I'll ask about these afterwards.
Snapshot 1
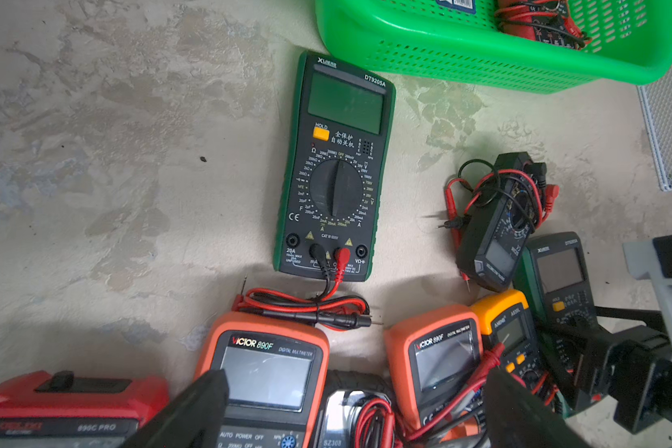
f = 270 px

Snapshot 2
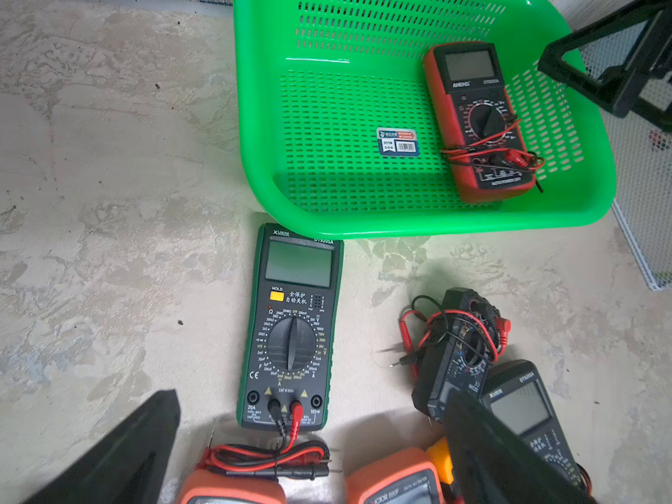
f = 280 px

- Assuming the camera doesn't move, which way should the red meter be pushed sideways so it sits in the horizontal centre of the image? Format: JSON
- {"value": "left"}
